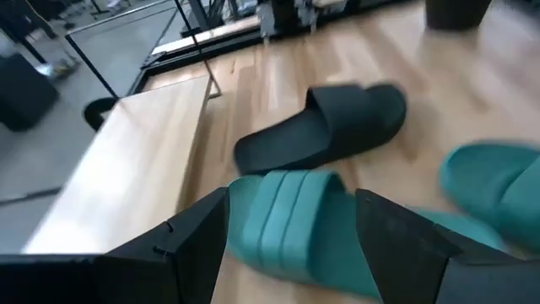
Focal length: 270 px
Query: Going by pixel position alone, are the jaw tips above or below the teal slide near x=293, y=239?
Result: above
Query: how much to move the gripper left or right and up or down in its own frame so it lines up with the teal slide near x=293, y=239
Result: 0.8 cm right, 9.2 cm down
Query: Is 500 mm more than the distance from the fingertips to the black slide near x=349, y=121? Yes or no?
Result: yes
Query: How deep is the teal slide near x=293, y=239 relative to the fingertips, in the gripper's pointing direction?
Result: 9.7 cm
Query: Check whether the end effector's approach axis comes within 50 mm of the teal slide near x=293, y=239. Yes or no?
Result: no
